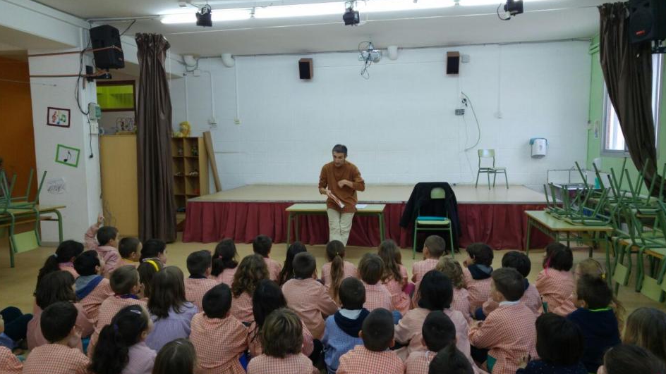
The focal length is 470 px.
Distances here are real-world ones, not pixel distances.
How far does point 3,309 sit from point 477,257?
3507 millimetres

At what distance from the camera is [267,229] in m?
6.41

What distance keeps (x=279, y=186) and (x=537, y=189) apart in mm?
4490

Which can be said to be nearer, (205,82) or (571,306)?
(571,306)

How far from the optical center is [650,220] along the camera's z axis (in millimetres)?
4591

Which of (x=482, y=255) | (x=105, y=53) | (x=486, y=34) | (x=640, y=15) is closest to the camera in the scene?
(x=482, y=255)

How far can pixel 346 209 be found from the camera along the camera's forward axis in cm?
548

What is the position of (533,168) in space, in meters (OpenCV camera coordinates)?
(3.42, -0.31, 7.99)

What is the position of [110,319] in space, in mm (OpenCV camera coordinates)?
(-1165, 695, 2466)

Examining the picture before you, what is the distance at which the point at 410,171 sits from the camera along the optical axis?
8307 millimetres

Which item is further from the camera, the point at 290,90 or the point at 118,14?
the point at 290,90

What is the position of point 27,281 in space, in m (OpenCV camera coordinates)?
(-3.11, 0.96, 4.79)

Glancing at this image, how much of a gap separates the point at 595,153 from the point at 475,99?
2.06 m

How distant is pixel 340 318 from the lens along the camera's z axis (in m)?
2.31

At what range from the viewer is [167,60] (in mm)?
8155

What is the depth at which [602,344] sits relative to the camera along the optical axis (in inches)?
84.8

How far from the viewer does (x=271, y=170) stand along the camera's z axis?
8.71 m

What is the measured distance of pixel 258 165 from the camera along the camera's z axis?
344 inches

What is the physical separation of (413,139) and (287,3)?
3483 mm

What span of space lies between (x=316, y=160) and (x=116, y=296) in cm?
611

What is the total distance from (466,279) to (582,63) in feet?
20.1

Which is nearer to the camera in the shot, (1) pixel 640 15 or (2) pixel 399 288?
(2) pixel 399 288

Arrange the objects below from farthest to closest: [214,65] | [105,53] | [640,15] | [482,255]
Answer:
1. [214,65]
2. [105,53]
3. [640,15]
4. [482,255]
